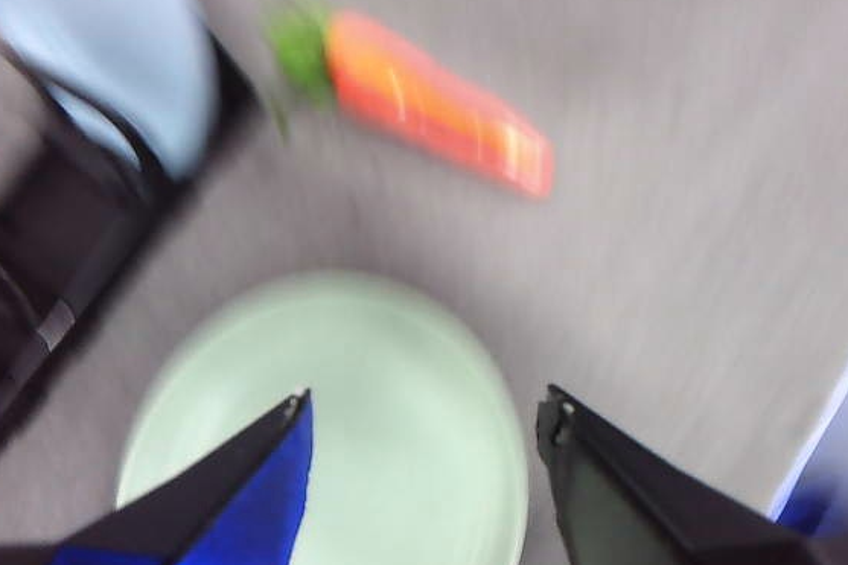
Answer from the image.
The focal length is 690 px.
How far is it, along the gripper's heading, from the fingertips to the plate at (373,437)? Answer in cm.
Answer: 17.4 cm.
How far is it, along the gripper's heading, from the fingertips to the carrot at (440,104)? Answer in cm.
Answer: 28.3 cm.
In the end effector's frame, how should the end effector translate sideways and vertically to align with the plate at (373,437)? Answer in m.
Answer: 0.027 m to the left and 0.124 m down.
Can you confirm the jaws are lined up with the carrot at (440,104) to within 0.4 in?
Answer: No.
